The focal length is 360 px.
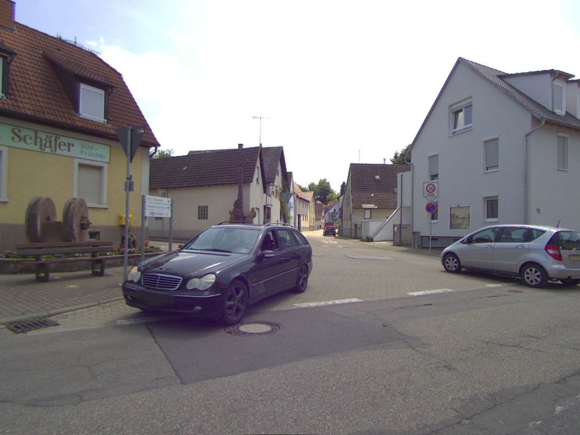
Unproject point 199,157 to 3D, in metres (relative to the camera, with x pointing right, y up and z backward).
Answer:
(-7.30, 4.69, -28.79)

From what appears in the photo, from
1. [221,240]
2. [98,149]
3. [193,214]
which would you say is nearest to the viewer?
[221,240]

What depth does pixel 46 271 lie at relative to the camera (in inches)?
327

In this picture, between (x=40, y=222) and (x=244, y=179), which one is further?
(x=244, y=179)

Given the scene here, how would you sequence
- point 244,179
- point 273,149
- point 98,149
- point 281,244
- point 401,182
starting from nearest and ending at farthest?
point 281,244, point 98,149, point 244,179, point 401,182, point 273,149

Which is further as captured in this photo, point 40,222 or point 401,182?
point 401,182

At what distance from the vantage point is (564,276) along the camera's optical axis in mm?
9229

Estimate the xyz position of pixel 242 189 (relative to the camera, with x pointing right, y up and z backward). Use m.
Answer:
(-3.26, 1.87, -24.36)

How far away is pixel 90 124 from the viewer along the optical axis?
46.2 feet

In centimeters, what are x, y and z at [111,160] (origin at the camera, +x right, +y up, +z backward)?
(-764, 235, -1513)

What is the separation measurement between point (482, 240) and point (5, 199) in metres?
15.6

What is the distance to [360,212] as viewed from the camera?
145 ft

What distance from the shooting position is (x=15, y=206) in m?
12.4

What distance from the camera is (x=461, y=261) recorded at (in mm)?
11458

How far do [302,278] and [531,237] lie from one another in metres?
6.43

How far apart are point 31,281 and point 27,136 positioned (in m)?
8.09

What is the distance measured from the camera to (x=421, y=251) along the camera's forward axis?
2023cm

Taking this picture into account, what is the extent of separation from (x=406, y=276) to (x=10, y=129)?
1389cm

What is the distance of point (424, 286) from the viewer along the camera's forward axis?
28.0 feet

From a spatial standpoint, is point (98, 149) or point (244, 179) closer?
point (98, 149)

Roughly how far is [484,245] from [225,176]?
59.2ft

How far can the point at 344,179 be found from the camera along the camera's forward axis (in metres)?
49.9

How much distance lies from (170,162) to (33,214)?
21.2 metres
